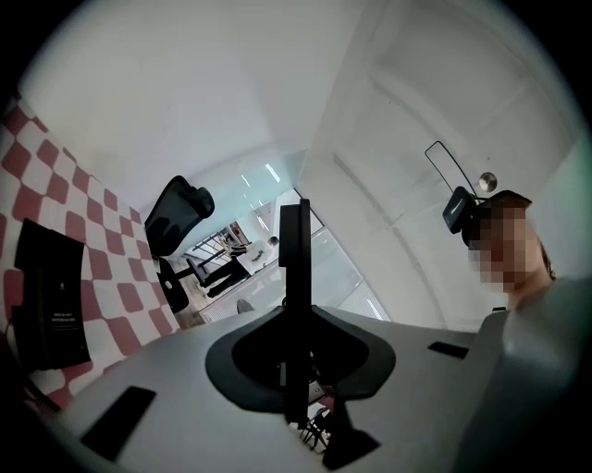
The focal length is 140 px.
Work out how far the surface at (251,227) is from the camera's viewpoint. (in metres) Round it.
4.0 meters
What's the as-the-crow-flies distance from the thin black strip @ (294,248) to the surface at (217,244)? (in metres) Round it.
3.0 meters
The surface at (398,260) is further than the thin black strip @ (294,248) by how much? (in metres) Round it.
1.9 meters
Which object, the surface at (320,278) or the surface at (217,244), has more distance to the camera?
The surface at (217,244)
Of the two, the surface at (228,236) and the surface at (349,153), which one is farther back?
The surface at (228,236)
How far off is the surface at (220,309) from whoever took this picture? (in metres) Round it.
1.6 meters
